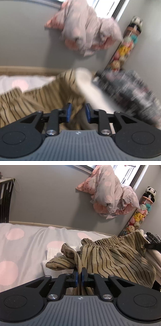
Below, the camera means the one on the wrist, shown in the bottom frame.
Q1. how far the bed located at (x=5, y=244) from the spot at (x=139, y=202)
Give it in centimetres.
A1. 209.6

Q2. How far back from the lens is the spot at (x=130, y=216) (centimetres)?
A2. 163.2

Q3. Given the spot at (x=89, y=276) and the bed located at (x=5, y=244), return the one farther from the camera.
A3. bed located at (x=5, y=244)

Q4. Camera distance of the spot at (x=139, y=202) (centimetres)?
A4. 146.0

